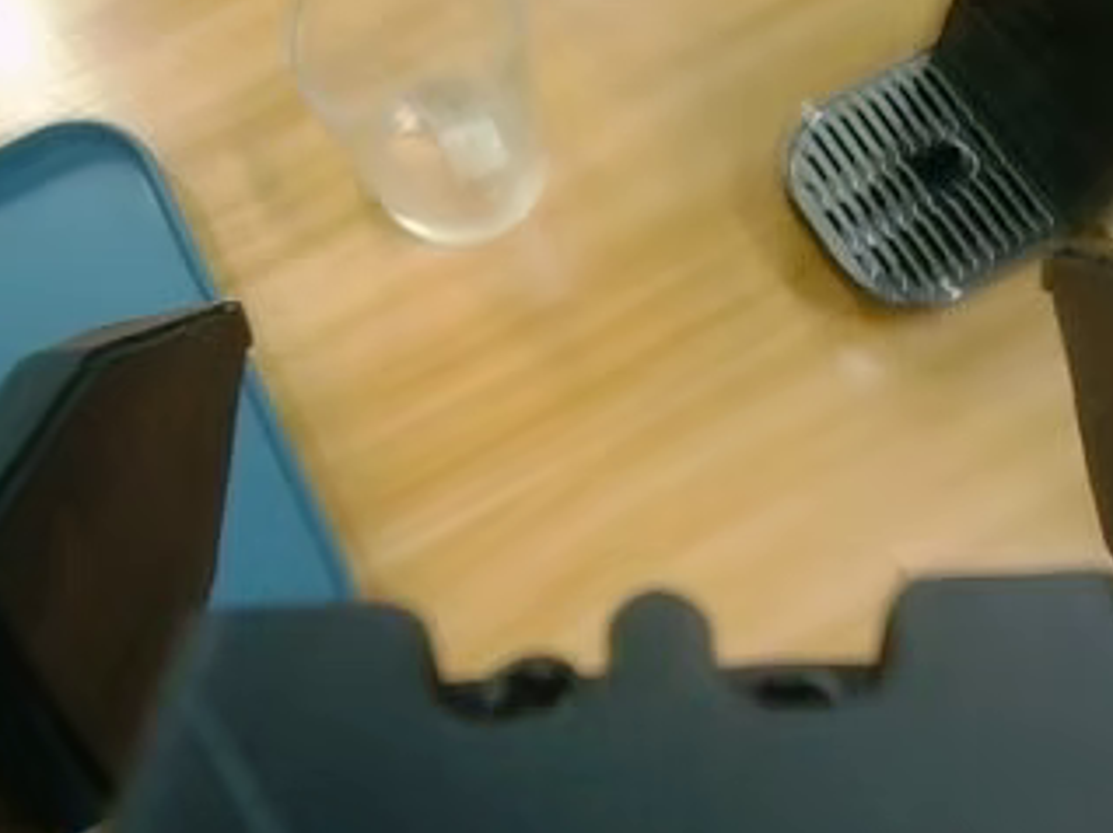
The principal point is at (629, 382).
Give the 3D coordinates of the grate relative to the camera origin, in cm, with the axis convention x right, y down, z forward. (9.6, -6.4, 35.5)
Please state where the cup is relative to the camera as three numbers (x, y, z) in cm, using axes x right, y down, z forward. (-8.4, -13.2, 39.3)
